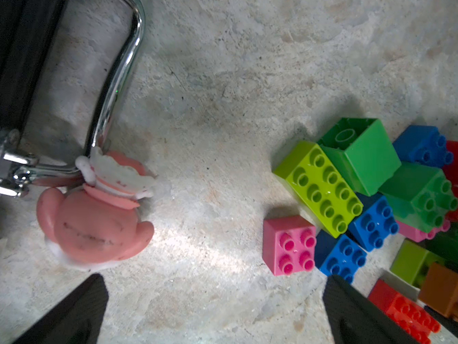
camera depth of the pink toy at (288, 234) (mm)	158
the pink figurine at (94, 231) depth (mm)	110
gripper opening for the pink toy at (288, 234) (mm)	36
